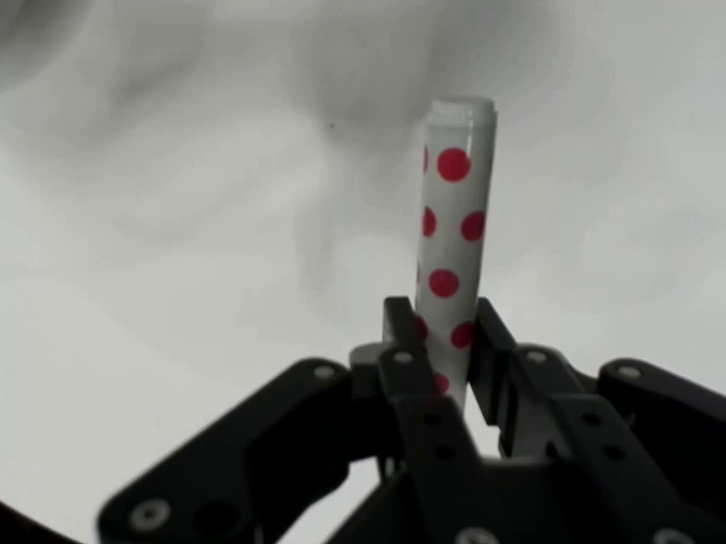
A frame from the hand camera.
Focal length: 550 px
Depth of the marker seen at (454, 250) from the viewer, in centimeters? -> 14.0 centimeters.
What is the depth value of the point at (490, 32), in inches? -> Around 9.9 inches.
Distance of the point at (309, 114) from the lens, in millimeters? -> Maybe 266 millimeters.
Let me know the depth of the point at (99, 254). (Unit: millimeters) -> It's about 298 millimeters away.
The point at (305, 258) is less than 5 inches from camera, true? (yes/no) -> no
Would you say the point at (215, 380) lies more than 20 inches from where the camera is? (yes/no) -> no
